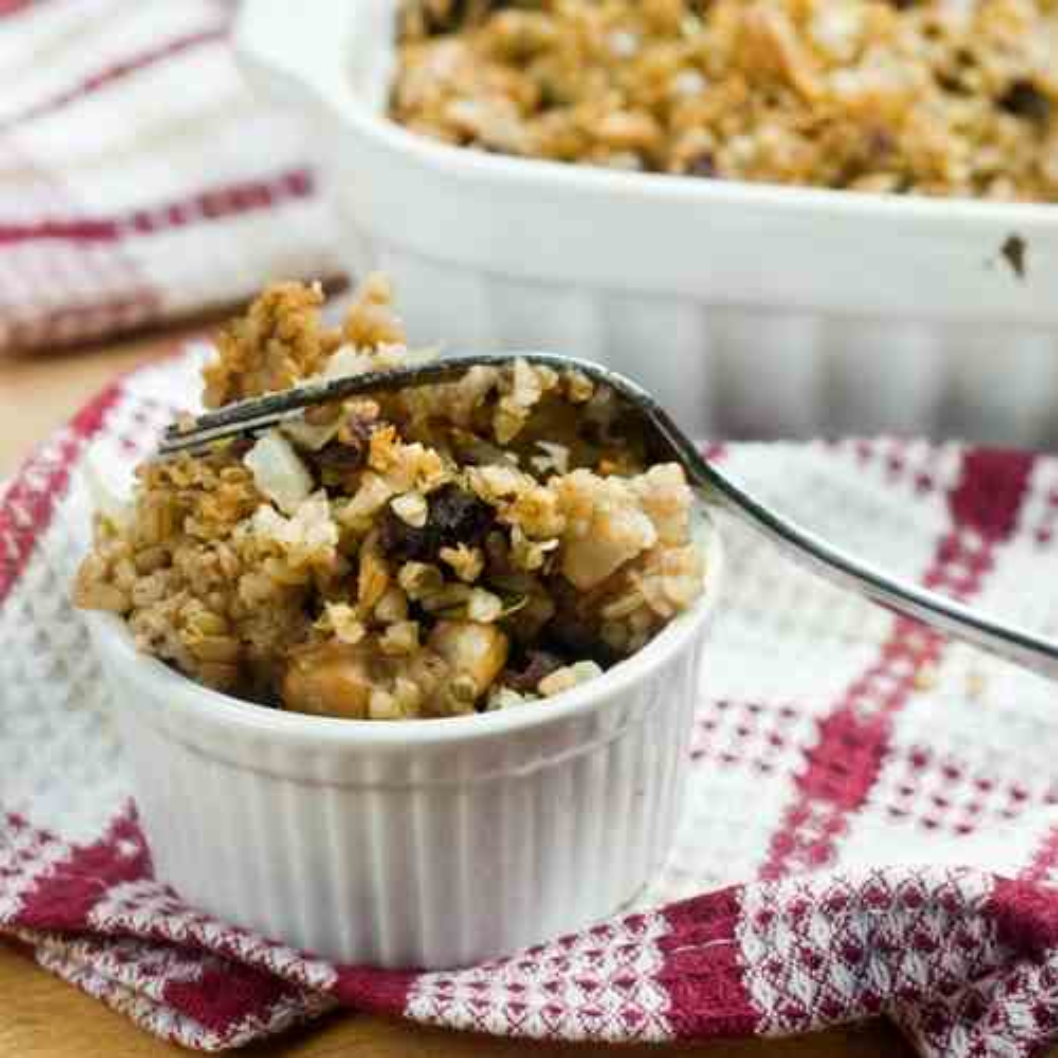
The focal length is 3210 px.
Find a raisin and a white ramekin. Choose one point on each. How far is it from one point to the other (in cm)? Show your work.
Raisin: pixel (439, 525), depth ≈ 45.6 cm
White ramekin: pixel (411, 807), depth ≈ 45.7 cm
Difference across the image ≈ 4.0 cm
Depth difference = 45.7 - 45.6 = 0.1 cm
Straight-line distance = sqrt(difference across the image^2 + depth difference^2) = sqrt(4.0^2 + 0.1^2) = 4.0 cm
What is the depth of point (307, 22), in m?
0.614
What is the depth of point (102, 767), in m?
0.520
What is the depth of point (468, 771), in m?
0.453
